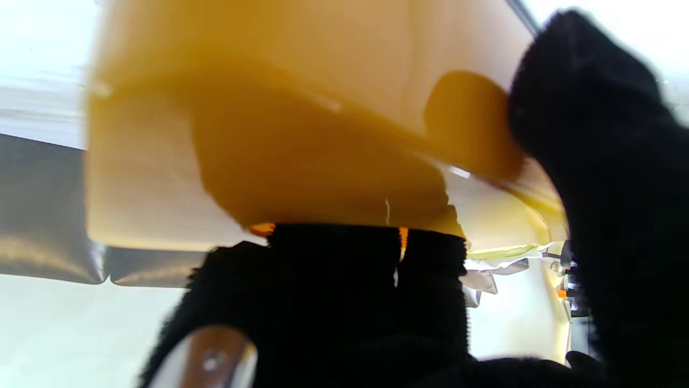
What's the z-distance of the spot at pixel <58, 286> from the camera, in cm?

Around 38.1cm.

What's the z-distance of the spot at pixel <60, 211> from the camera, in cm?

Around 39.4cm.

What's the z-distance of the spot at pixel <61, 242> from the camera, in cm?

Around 39.0cm.

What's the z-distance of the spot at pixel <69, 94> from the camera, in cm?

Around 22.5cm.

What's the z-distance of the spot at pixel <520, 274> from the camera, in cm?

Around 84.5cm.

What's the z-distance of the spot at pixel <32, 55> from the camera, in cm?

Around 17.5cm.

